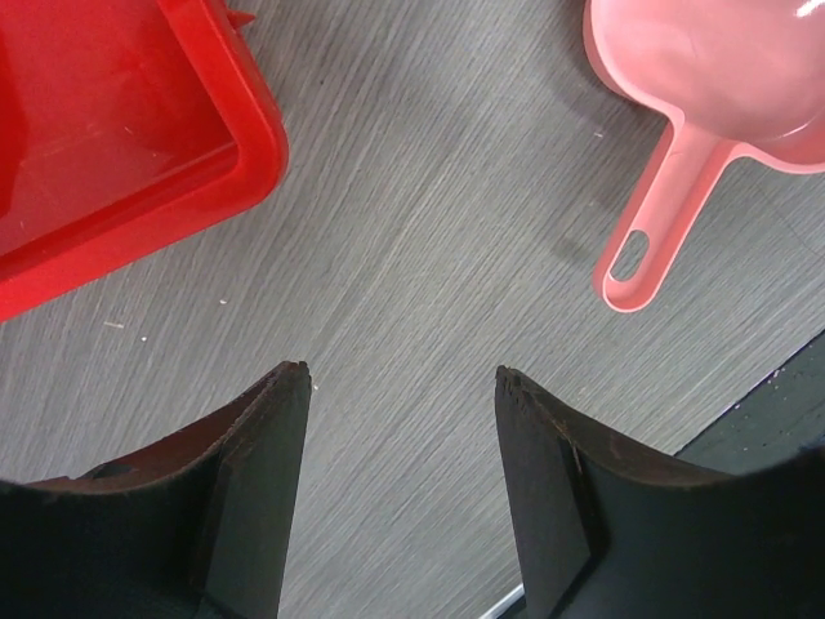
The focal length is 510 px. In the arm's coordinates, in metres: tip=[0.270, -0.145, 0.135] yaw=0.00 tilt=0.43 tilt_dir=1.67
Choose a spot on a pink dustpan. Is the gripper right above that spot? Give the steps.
Pink dustpan: pixel (731, 70)
Spot straight below the gripper: (414, 244)
Gap right in the image ≈ 0.137 m
Gap up in the image ≈ 0.082 m
Image right, in the arm's axes = (cos(yaw), sin(yaw)) = (cos(0.00), sin(0.00)) = (1.000, 0.000)
Image up, in the arm's axes = (-sin(yaw), cos(yaw)) = (0.000, 1.000)
Move = gap right * image right + gap up * image up = 0.137 * (1.000, 0.000) + 0.082 * (0.000, 1.000) = (0.137, 0.082) m
Target = tip + move = (0.270, -0.145) + (0.137, 0.082) = (0.407, -0.063) m
Distance to move = sqrt(0.137^2 + 0.082^2) = 0.160 m
Lined up (within 0.02 m)? 0.160 >= 0.02, so no
